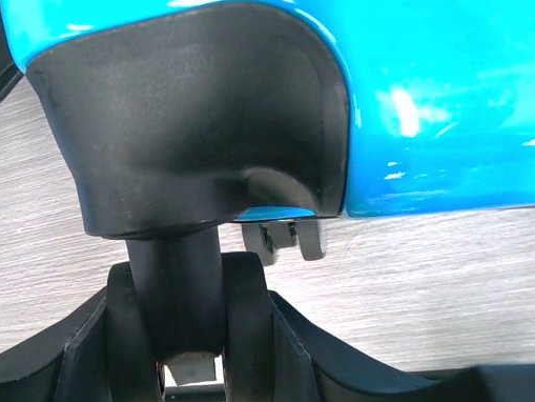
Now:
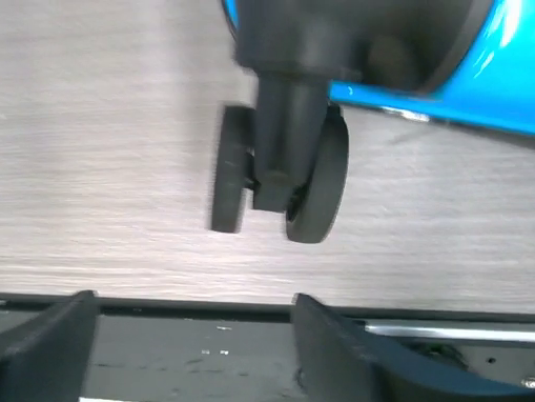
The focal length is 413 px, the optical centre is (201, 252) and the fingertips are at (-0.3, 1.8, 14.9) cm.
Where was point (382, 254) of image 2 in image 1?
[415, 311]
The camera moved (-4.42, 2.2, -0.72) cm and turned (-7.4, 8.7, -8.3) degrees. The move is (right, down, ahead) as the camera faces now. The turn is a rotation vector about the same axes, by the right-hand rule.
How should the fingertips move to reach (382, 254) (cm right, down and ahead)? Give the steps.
In image 1: (415, 311)
Lens distortion: small
Corrected for the turn = (415, 311) rotated by (7.4, -8.7, 8.3) degrees = (333, 279)
Shift in x = 333 - 382 = -49 px
Pixels from centre = 333 - 201 = 132 px
Depth = (focal length * move right - pixels from centre * move ahead) / shift = (413 * (-4.42) - 132 * (-0.72)) / (-49) = (-1825.46 - (-95.04)) / (-49) = -1730.42 / (-49) = 35.3 cm
Right of the camera = (x - centre x) * depth / focal length = (382 - 201) * 35.3 / 413 = 15.5 cm
Down from the camera = (y - centre y) * depth / focal length = (254 - 252) * 35.3 / 413 = 0.2 cm
Offset = (right, down, depth) - fingertips = (15.5, 0.2, 35.3) - (-0.3, 1.8, 14.9) = (15.8, -1.6, 20.4) cm
Between the fingers? no
